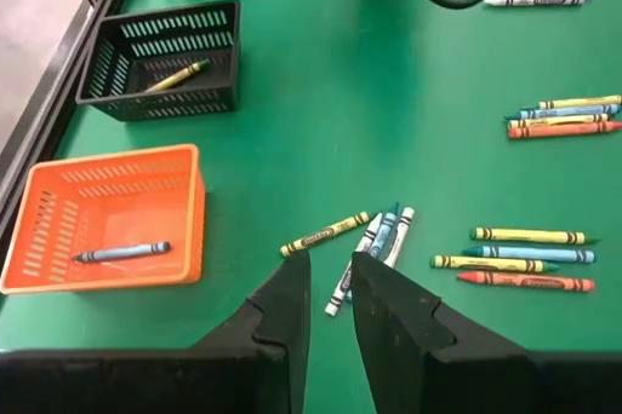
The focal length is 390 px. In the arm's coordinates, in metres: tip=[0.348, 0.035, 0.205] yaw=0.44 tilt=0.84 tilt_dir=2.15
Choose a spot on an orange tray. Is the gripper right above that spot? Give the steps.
Orange tray: at (103, 220)
Where the gripper would land: (352, 352)
Gap right in the picture ≈ -0.227 m
Gap up in the picture ≈ 0.119 m
Picture right, in the arm's axes = (cos(yaw), sin(yaw)) = (cos(0.44), sin(0.44)) = (0.905, 0.426)
Picture up, in the arm's axes = (-sin(yaw), cos(yaw)) = (-0.426, 0.905)
Move = gap right × picture right + gap up × picture up = -0.227 × (0.905, 0.426) + 0.119 × (-0.426, 0.905) = (-0.256, 0.011) m
New position = tip + move = (0.348, 0.035) + (-0.256, 0.011) = (0.092, 0.046) m
Distance to move = √((-0.256)² + 0.011²) = 0.256 m
Lined up (within 0.02 m)? 0.256 ≥ 0.02, so no
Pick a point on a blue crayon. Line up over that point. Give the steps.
Blue crayon: at (123, 253)
Where the gripper would land: (352, 352)
Gap right in the picture ≈ -0.195 m
Gap up in the picture ≈ 0.083 m
Picture right, in the arm's axes = (cos(yaw), sin(yaw)) = (cos(0.44), sin(0.44)) = (0.905, 0.426)
Picture up, in the arm's axes = (-sin(yaw), cos(yaw)) = (-0.426, 0.905)
Move = gap right × picture right + gap up × picture up = -0.195 × (0.905, 0.426) + 0.083 × (-0.426, 0.905) = (-0.212, -0.008) m
New position = tip + move = (0.348, 0.035) + (-0.212, -0.008) = (0.136, 0.027) m
Distance to move = √((-0.212)² + (-0.008)²) = 0.212 m
Lined up before the move (within 0.02 m)? 0.212 ≥ 0.02, so no
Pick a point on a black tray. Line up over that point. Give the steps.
Black tray: at (166, 57)
Where the gripper would land: (352, 352)
Gap right in the picture ≈ -0.189 m
Gap up in the picture ≈ 0.315 m
Picture right, in the arm's axes = (cos(yaw), sin(yaw)) = (cos(0.44), sin(0.44)) = (0.905, 0.426)
Picture up, in the arm's axes = (-sin(yaw), cos(yaw)) = (-0.426, 0.905)
Move = gap right × picture right + gap up × picture up = -0.189 × (0.905, 0.426) + 0.315 × (-0.426, 0.905) = (-0.305, 0.205) m
New position = tip + move = (0.348, 0.035) + (-0.305, 0.205) = (0.043, 0.240) m
Distance to move = √((-0.305)² + 0.205²) = 0.367 m
Lined up before the move (within 0.02 m)? 0.367 ≥ 0.02, so no
